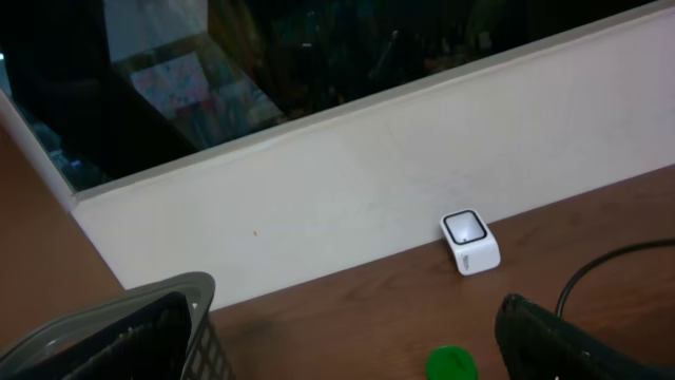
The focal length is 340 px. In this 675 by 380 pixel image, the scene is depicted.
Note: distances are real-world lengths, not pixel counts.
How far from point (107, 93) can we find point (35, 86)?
131 millimetres

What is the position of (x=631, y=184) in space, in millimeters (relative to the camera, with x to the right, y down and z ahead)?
(687, -14, 799)

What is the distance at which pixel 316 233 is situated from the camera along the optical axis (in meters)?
0.80

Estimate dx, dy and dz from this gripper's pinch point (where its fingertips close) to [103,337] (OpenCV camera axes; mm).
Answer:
(-46, -5, -28)

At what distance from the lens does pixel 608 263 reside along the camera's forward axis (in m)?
0.62

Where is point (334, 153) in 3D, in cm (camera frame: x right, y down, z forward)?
(-1.1, -7.8, 73.5)

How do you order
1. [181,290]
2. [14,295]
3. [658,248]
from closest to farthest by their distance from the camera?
[181,290]
[14,295]
[658,248]

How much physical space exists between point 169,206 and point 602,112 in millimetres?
979

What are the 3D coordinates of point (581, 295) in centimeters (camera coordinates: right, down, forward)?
(41.6, 18.0, 58.3)

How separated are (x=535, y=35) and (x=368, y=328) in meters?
0.70

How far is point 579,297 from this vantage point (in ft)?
1.90

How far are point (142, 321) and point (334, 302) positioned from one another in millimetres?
707

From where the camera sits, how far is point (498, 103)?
0.73m

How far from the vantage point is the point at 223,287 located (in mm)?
826

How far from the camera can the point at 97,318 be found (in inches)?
18.73

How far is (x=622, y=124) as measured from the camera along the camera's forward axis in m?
0.77

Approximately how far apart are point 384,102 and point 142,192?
1.791 feet

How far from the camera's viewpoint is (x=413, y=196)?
2.578ft

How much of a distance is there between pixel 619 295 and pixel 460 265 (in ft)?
0.84

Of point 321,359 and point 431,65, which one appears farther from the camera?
point 431,65

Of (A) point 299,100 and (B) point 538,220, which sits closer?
(A) point 299,100

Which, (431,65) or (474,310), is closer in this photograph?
(474,310)

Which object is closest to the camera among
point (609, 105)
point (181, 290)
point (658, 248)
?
point (181, 290)

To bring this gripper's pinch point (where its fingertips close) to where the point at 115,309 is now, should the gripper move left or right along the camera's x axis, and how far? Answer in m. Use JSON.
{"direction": "left", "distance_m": 0.312}

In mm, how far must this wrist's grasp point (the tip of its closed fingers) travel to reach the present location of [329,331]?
631

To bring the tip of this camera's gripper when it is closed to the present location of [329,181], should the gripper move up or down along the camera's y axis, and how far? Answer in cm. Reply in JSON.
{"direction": "up", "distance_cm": 5.4}

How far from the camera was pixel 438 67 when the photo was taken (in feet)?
2.39
